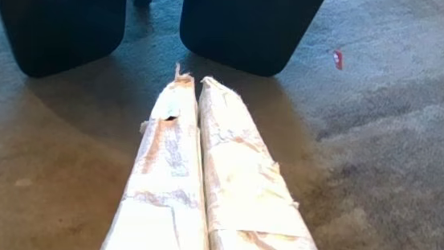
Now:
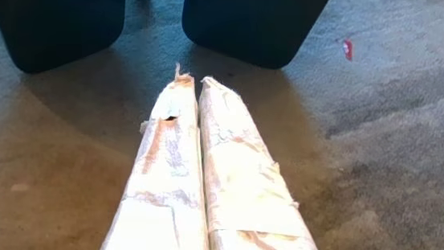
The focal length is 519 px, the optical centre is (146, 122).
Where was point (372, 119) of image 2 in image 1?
[360, 124]
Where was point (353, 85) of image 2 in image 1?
[343, 92]
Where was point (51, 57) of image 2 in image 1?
[55, 62]
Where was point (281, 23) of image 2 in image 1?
[274, 32]
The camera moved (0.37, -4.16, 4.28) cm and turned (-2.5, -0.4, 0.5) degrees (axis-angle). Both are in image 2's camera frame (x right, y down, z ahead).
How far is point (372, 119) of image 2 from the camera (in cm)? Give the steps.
In image 1: (360, 124)
Lens distortion: small
With the camera's turn undone = (360, 124) rotated by (2.5, 0.4, -0.5) degrees = (364, 99)
Disparity in y = 99 - 119 = -20 px
Pixels from centre = 99 - 122 = -23 px
Depth = (focal length * move down - pixels from centre * move ahead) / disparity = (519 * (-4.16) - (-23) * 4.28) / (-20) = (-2159.04 - (-98.44)) / (-20) = -2060.6 / (-20) = 103.0 cm
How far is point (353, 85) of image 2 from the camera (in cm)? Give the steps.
In image 1: (343, 92)
Lens distortion: small
With the camera's turn undone = (343, 92) rotated by (2.5, 0.4, -0.5) degrees = (347, 67)
Disparity in y = 67 - 85 = -18 px
Pixels from centre = 67 - 122 = -55 px
Depth = (focal length * move down - pixels from centre * move ahead) / disparity = (519 * (-4.16) - (-55) * 4.28) / (-18) = (-2159.04 - (-235.4)) / (-18) = -1923.64 / (-18) = 106.9 cm
